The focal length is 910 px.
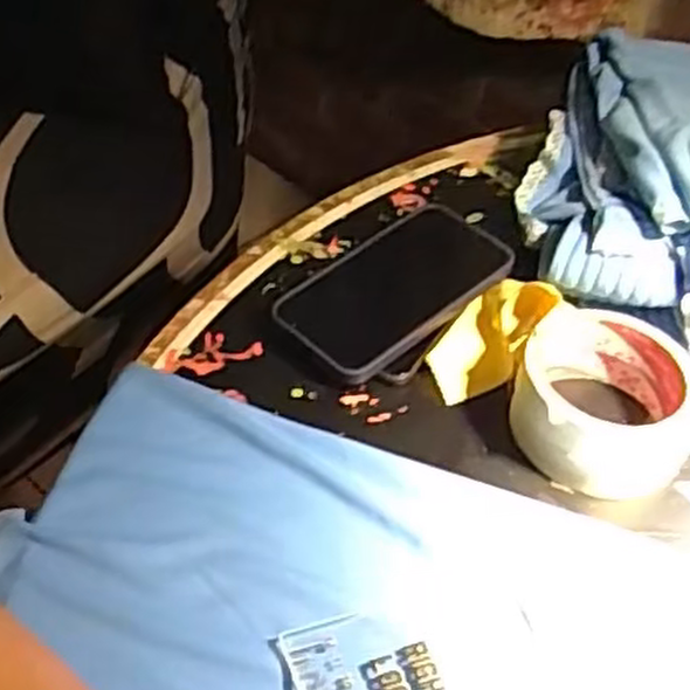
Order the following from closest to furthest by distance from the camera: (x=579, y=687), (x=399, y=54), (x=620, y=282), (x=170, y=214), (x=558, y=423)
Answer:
(x=579, y=687) → (x=558, y=423) → (x=620, y=282) → (x=170, y=214) → (x=399, y=54)

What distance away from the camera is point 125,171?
117.1cm

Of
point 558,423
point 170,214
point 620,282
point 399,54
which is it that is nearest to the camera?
point 558,423

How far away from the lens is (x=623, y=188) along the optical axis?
0.57m

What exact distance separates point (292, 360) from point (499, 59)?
944mm

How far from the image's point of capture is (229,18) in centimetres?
125.8

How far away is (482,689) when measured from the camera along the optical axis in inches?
15.69

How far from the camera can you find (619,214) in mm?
554

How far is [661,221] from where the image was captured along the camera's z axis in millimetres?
528

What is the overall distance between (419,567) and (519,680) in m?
0.07

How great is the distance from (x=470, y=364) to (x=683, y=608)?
0.18m

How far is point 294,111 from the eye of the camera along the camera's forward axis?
4.893 ft

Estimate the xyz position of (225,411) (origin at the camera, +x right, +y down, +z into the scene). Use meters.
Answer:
(-0.066, 0.036, 0.497)

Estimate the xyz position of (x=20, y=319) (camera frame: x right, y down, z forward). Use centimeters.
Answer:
(-35.5, -2.8, 97.8)

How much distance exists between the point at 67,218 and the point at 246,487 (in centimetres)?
75.3

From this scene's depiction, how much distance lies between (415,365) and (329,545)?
0.14 metres

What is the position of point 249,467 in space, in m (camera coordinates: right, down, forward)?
(-0.050, 0.064, 0.473)

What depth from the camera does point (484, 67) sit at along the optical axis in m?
1.35

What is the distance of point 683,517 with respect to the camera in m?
0.48

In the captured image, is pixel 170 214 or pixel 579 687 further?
pixel 170 214

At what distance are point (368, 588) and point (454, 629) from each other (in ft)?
0.14

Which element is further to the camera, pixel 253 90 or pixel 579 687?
pixel 253 90

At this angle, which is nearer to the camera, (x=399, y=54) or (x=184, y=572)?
(x=184, y=572)
